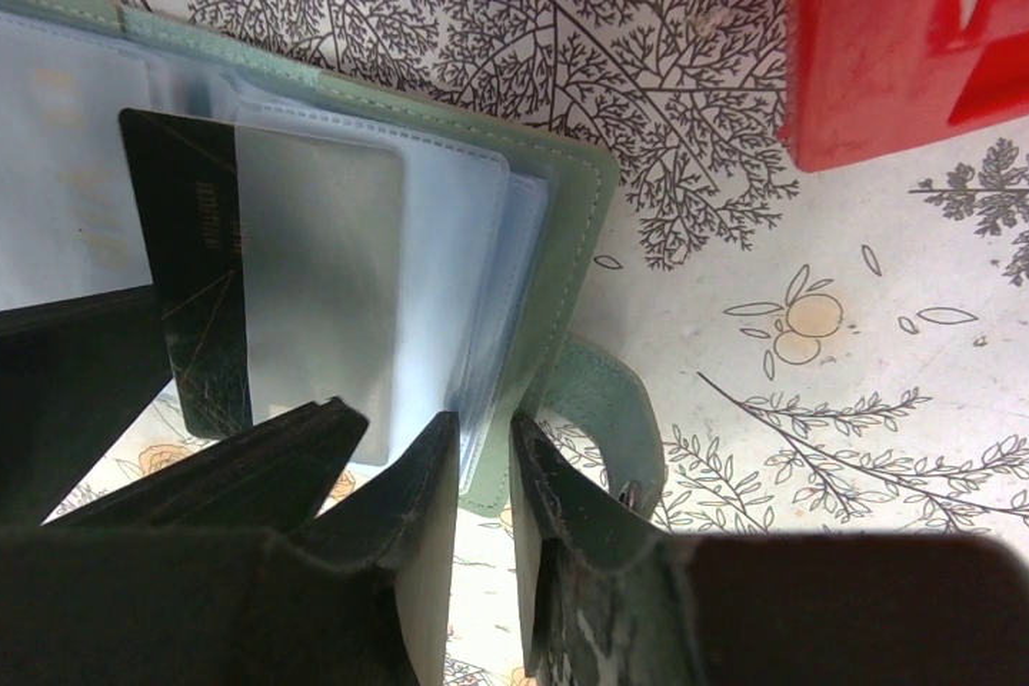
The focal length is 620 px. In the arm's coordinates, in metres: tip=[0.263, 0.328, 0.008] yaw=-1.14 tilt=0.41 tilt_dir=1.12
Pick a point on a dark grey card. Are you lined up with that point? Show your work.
Dark grey card: at (199, 286)
Where the gripper would land: (484, 424)
Error right in the picture: about -0.063 m
Error up in the picture: about 0.033 m
Picture right, in the arm's axes = (cos(yaw), sin(yaw)) = (cos(-1.14), sin(-1.14)) = (0.418, -0.909)
Picture up, in the arm's axes = (-sin(yaw), cos(yaw)) = (0.909, 0.418)
Move = error right * picture right + error up * picture up = -0.063 * (0.418, -0.909) + 0.033 * (0.909, 0.418) = (0.004, 0.071) m
Goal = tip + move = (0.263, 0.328) + (0.004, 0.071) = (0.267, 0.399) m
Distance to move = sqrt(0.004^2 + 0.071^2) = 0.071 m
Lined up (within 0.02 m)? 0.071 >= 0.02, so no
